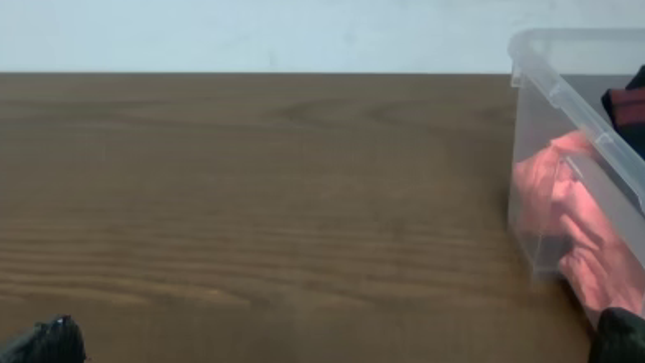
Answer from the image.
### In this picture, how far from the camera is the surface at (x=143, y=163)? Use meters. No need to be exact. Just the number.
0.45

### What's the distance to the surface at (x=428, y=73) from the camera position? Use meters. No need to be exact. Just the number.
0.61

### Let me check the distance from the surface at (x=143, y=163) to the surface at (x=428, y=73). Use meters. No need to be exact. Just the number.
0.33

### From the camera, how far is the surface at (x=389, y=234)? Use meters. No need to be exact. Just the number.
0.38

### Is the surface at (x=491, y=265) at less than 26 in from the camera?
yes

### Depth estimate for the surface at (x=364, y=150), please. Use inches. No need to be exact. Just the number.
19

